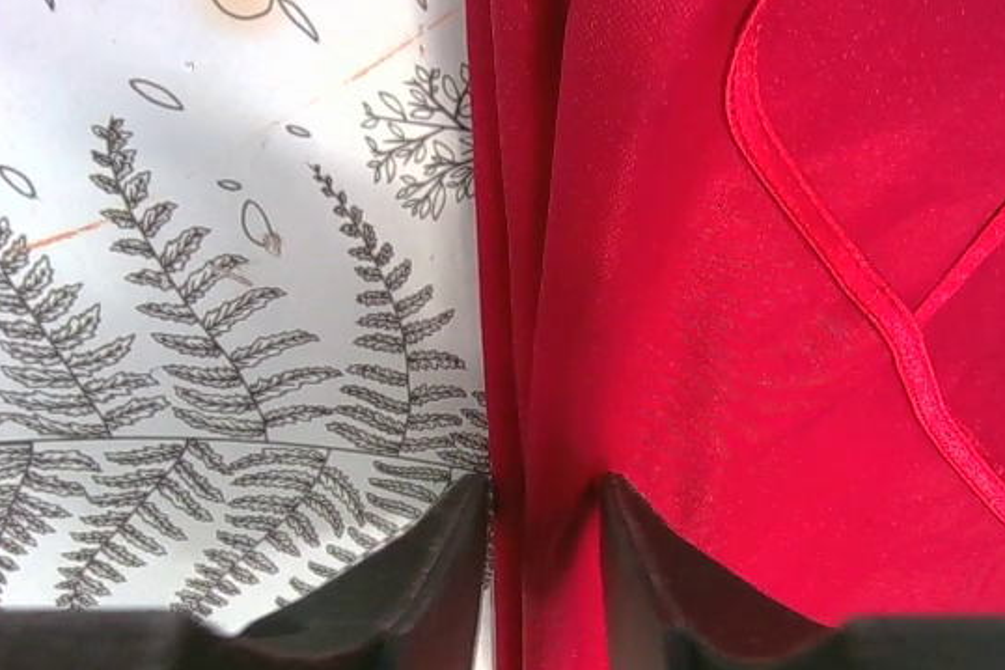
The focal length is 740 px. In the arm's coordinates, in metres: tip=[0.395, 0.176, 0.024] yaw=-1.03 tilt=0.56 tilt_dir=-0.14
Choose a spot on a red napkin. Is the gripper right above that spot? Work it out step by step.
Red napkin: pixel (812, 193)
Spot straight below the gripper: (541, 490)
Error right in the image ≈ 0.058 m
Error up in the image ≈ 0.056 m
Image right, in the arm's axes = (cos(yaw), sin(yaw)) = (cos(-1.03), sin(-1.03)) = (0.515, -0.857)
Image up, in the arm's axes = (-sin(yaw), cos(yaw)) = (0.857, 0.515)
Move = error right · image right + error up · image up = 0.058 · (0.515, -0.857) + 0.056 · (0.857, 0.515) = (0.078, -0.021) m
New position = tip + move = (0.395, 0.176) + (0.078, -0.021) = (0.473, 0.155) m
Distance to move = √(0.078² + (-0.021)²) = 0.081 m
Lined up (within 0.02 m)? 0.081 ≥ 0.02, so no
